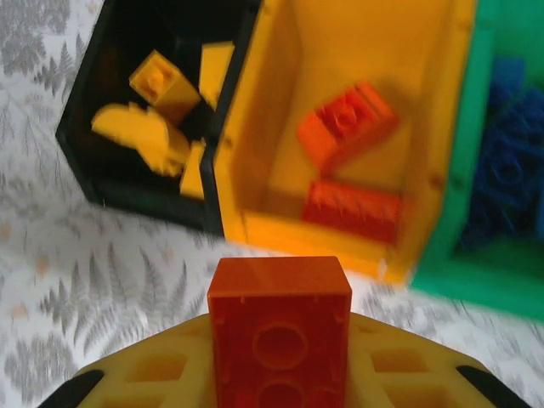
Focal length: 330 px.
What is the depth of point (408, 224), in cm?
18.1
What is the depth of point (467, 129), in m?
0.164
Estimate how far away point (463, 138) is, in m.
0.163
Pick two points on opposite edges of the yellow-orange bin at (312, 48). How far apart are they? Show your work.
Physical size: about 12.1 cm
Edges: (232, 103), (450, 144)
Apparent size = sqrt((450 - 232)^2 + (144 - 103)^2) = 222 px
